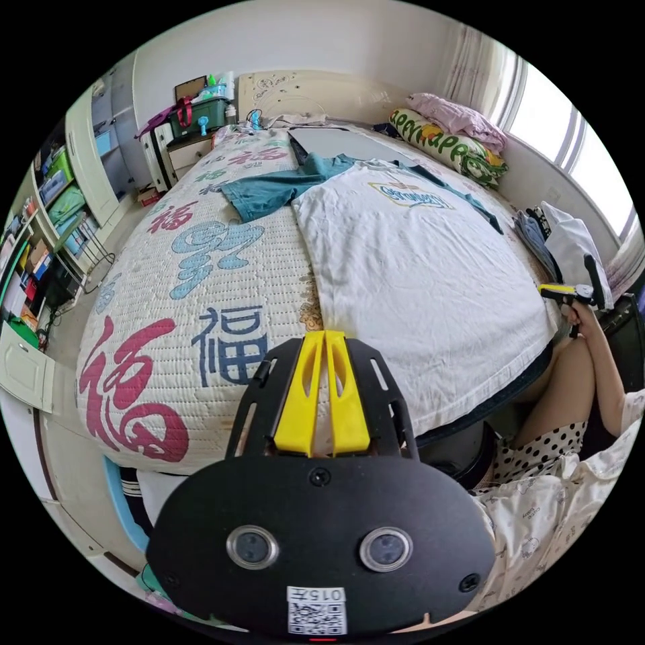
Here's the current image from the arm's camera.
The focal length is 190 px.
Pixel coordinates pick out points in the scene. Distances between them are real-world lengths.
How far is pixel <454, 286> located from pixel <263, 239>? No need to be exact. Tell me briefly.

About 465 mm.

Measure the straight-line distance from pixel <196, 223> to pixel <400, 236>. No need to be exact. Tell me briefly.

Best guess: 581 mm.

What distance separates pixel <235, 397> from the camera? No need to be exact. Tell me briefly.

About 249 mm.

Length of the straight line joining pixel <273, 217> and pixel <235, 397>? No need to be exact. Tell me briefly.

Just about 459 mm.

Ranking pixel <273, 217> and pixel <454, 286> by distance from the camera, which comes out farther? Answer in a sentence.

The more distant is pixel <273, 217>.

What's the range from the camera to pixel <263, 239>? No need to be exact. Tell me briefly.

Depth: 416 mm.

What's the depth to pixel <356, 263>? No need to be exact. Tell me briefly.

Depth: 365 mm.

